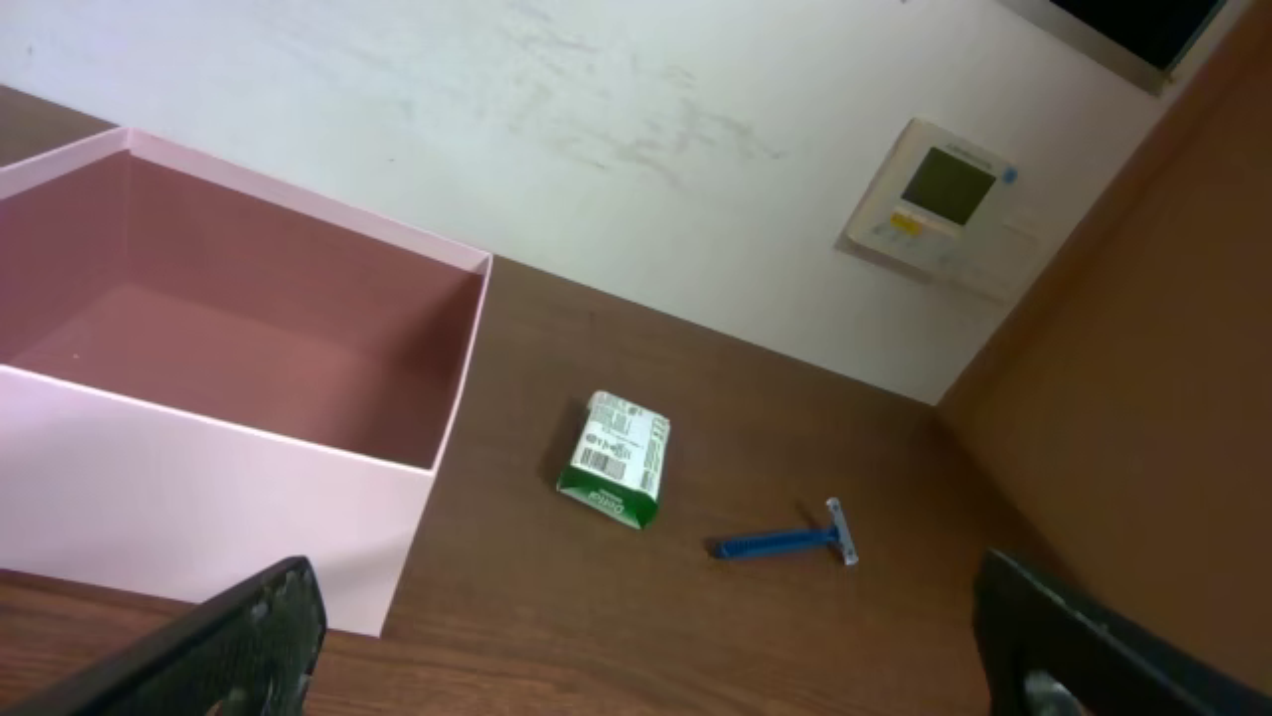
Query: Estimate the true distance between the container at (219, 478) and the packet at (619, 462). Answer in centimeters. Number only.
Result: 20.7
